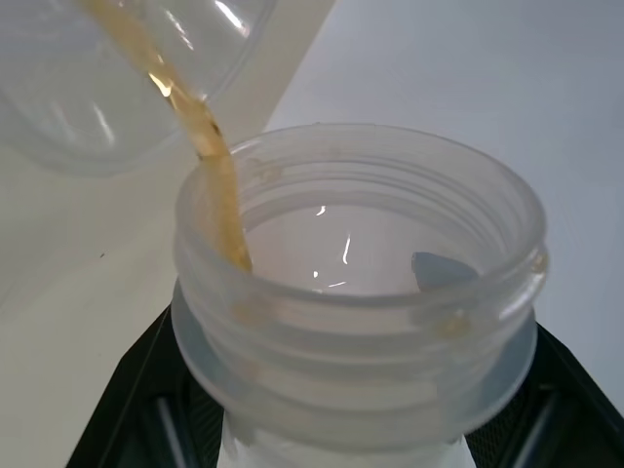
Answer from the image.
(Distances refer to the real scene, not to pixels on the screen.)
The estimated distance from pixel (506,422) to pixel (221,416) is 2.0 inches.
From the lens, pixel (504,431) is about 2.6 inches away.
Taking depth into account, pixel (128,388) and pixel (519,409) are 2.6 inches apart.
